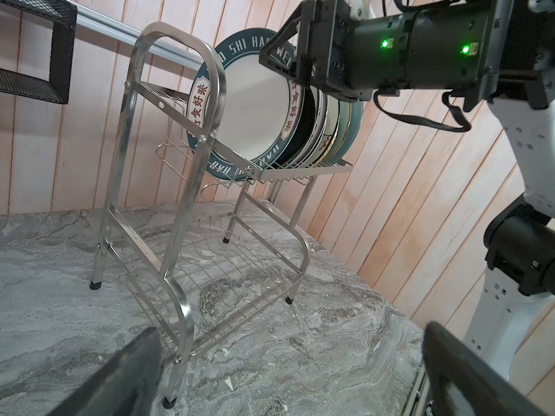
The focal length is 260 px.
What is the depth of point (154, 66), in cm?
60.8
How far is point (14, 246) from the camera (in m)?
0.455
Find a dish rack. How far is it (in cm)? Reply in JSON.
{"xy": [198, 279], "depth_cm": 56.3}
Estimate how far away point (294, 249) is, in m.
0.828
